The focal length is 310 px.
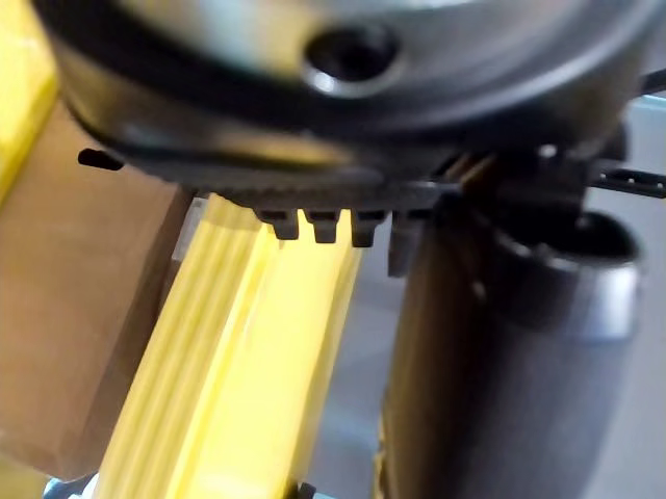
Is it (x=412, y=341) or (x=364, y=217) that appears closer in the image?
(x=412, y=341)

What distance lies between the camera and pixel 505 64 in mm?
39

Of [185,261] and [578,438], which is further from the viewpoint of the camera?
[185,261]

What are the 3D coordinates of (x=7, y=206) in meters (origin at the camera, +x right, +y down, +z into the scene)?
(-0.498, -0.091, 0.445)

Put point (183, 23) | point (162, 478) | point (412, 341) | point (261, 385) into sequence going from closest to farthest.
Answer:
point (183, 23) < point (412, 341) < point (162, 478) < point (261, 385)

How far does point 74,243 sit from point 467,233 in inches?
21.27

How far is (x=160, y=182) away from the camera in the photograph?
41.9cm

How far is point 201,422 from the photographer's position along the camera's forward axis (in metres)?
0.172

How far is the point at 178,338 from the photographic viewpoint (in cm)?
18.0

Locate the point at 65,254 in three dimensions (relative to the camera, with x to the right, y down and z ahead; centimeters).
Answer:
(-38.4, -1.9, 42.1)

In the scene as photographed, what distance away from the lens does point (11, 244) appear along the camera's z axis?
1.424ft

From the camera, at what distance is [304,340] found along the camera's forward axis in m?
0.356

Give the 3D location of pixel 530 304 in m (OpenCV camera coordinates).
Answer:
(0.025, 0.005, 0.042)

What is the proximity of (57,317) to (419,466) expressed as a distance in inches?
20.85

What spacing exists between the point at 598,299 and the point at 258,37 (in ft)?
0.180

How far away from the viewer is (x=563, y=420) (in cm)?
4.5

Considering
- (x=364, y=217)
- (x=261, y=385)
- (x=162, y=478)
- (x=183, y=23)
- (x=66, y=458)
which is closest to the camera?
(x=183, y=23)

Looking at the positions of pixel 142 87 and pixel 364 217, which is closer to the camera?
pixel 142 87

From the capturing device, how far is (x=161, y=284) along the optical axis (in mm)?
426

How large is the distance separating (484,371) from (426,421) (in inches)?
0.69

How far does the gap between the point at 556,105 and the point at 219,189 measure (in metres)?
0.059

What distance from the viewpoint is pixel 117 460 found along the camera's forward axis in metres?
0.176
